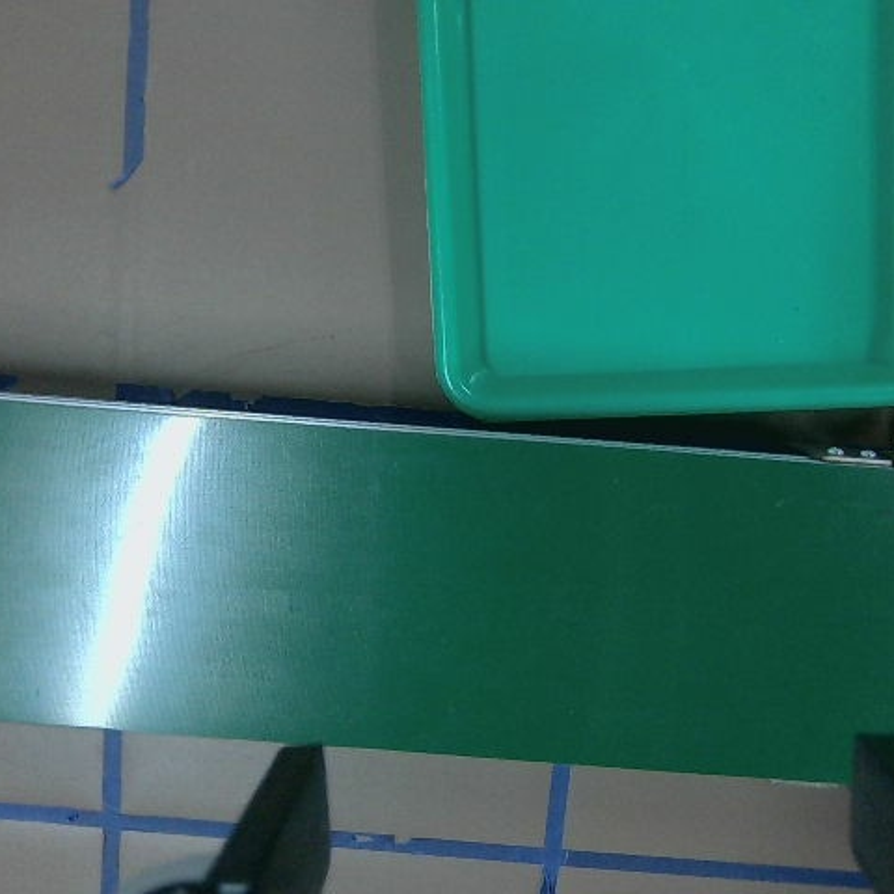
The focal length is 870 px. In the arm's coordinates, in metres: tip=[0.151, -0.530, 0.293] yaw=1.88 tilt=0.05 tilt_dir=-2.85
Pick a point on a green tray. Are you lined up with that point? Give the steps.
Green tray: pixel (695, 203)
Where the gripper would land: (548, 542)
Offset right in the image ≈ 0.078 m
Offset up in the image ≈ 0.159 m
Image right, in the arm's axes = (cos(yaw), sin(yaw)) = (cos(1.88), sin(1.88)) = (-0.304, 0.953)
Image up, in the arm's axes = (-sin(yaw), cos(yaw)) = (-0.953, -0.304)
Move = offset right × image right + offset up × image up = 0.078 × (-0.304, 0.953) + 0.159 × (-0.953, -0.304) = (-0.175, 0.026) m
Goal = tip + move = (0.151, -0.530) + (-0.175, 0.026) = (-0.024, -0.504) m
Length of the move = √((-0.175)² + 0.026²) = 0.177 m
Lined up (within 0.02 m)? 0.177 ≥ 0.02, so no
